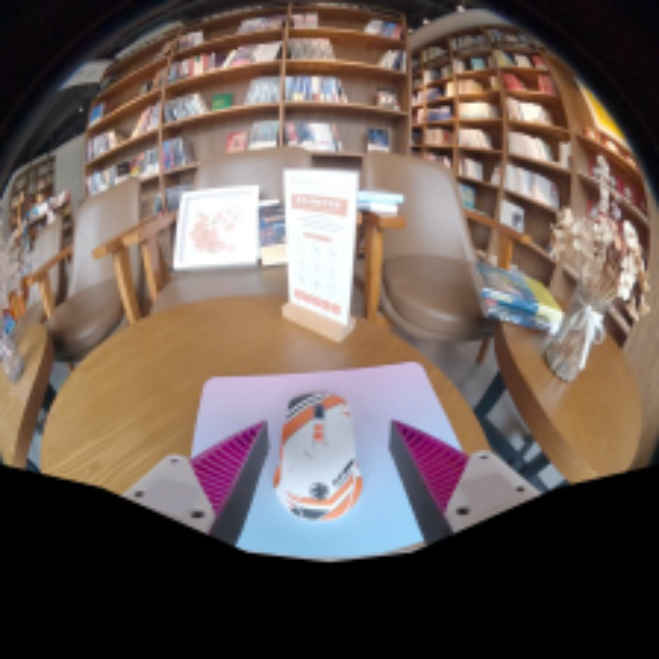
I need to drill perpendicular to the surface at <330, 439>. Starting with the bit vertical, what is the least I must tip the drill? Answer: 7 degrees.
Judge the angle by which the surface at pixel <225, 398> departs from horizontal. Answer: 1 degree.
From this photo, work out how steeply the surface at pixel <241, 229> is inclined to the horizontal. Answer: 58 degrees.
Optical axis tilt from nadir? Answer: 52 degrees.
